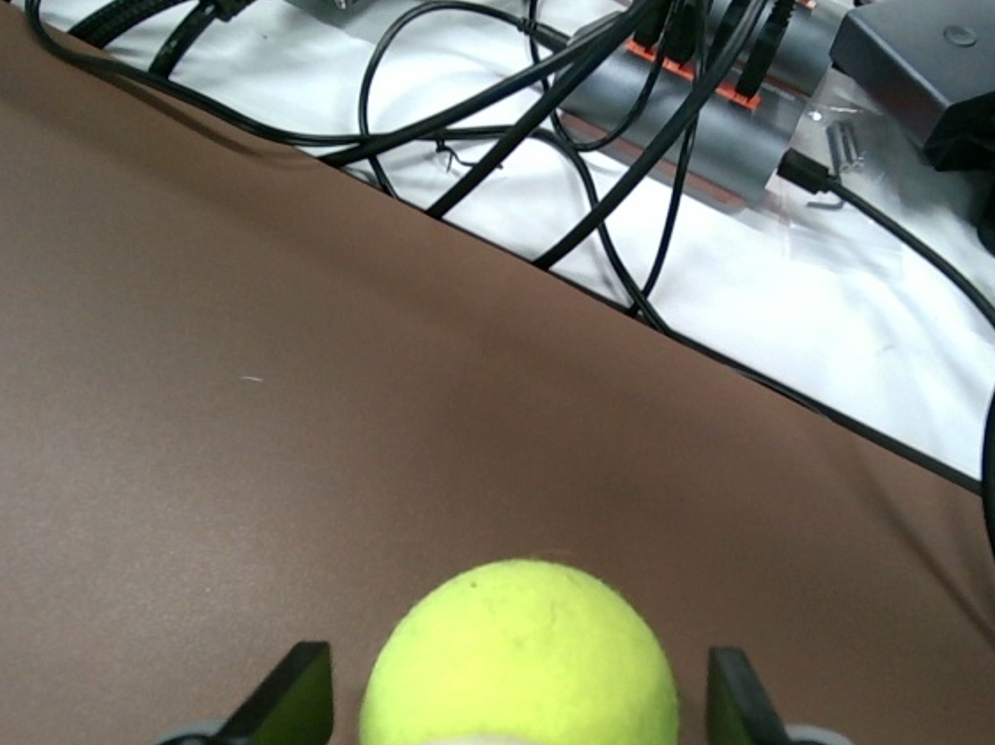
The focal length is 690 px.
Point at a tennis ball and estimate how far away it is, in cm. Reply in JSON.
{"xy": [521, 698], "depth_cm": 12.5}
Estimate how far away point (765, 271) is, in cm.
26.6
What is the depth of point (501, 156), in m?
0.219
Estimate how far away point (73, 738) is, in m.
0.154
